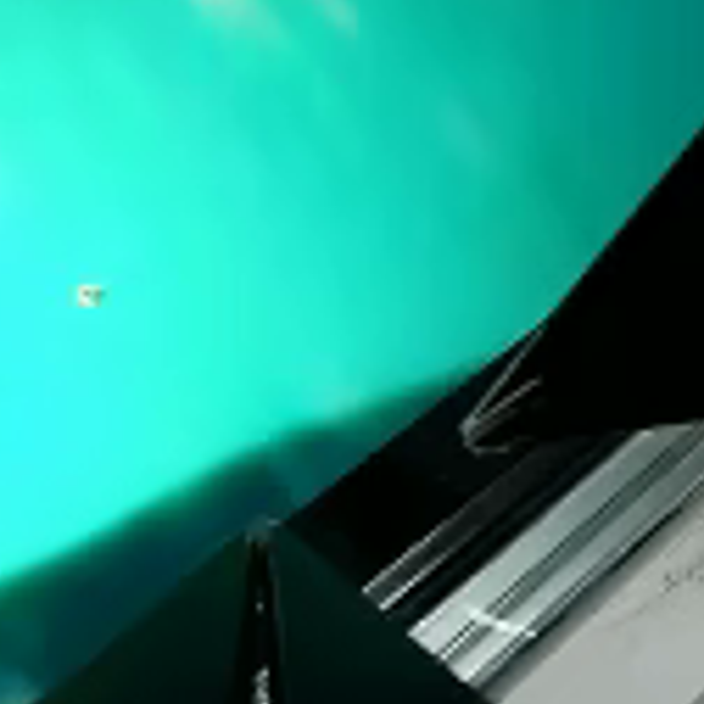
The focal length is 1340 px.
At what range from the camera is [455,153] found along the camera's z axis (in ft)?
1.84

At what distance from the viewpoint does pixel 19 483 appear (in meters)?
0.46

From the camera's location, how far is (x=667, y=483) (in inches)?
23.21

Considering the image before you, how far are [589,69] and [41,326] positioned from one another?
0.888 ft

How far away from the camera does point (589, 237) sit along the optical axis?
58.3 cm

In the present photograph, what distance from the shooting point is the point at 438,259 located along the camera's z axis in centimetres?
54.9

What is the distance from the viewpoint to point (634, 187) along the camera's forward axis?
1.959 ft

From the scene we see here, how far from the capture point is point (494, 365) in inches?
21.81

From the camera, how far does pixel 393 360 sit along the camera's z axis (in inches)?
21.03

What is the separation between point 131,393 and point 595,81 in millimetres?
254

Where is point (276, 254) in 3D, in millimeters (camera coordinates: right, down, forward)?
(-29, -38, 518)

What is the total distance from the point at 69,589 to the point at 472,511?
0.17 metres

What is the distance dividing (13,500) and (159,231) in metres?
0.11

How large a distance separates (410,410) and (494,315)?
0.06 metres

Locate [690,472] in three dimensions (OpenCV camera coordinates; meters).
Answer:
(0.145, 0.052, 0.595)

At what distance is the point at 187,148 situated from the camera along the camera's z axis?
1.664ft

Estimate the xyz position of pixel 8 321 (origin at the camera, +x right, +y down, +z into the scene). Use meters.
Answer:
(-0.121, -0.011, 0.467)

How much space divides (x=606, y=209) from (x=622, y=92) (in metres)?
0.06
